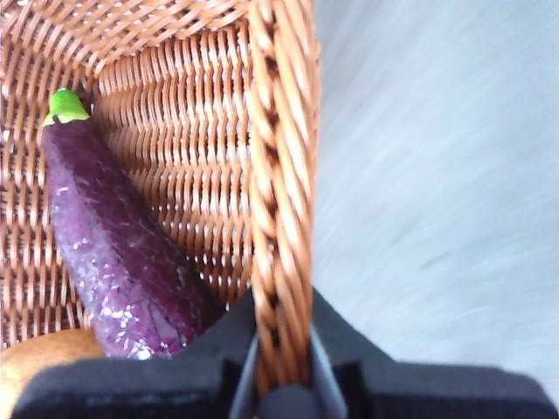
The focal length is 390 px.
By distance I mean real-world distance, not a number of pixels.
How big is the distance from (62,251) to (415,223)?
195mm

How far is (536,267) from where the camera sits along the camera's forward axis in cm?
21.9

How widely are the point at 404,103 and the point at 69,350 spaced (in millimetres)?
238

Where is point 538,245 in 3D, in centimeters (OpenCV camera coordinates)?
(13.9, 2.1, 21.9)

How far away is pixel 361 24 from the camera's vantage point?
0.266 m

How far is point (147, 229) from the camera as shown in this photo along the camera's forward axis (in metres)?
0.185

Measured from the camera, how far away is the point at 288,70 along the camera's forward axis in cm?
9.1

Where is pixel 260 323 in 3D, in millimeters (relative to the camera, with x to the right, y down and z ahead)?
(-6, 27, 92)

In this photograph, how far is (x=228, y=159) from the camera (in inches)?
7.41

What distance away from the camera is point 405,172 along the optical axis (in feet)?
0.824

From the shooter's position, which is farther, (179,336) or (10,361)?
(10,361)

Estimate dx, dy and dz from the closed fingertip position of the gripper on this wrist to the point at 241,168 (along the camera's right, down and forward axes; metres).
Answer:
(-0.021, -0.044, 0.051)

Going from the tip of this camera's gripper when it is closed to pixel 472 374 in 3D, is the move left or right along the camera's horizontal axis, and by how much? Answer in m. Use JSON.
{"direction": "right", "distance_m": 0.027}

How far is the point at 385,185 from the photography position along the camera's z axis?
0.257 metres

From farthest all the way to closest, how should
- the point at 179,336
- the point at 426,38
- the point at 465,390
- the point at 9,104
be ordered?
1. the point at 426,38
2. the point at 9,104
3. the point at 179,336
4. the point at 465,390

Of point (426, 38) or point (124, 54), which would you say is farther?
point (426, 38)

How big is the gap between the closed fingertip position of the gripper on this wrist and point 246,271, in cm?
4.9

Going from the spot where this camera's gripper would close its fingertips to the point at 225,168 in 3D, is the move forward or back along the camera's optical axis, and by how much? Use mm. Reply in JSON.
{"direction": "forward", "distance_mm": 54}

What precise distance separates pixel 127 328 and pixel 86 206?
61 mm

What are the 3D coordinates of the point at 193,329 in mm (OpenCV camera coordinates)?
(-37, 48, 157)

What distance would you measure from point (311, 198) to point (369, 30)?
21.3cm

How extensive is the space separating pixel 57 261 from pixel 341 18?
0.240m

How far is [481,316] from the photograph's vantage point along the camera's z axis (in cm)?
23.0

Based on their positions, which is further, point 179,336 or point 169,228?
point 169,228

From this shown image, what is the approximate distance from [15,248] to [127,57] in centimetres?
12.4

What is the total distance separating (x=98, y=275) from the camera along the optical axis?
0.552 feet

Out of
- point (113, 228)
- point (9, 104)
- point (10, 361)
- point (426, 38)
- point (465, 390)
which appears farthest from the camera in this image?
point (426, 38)
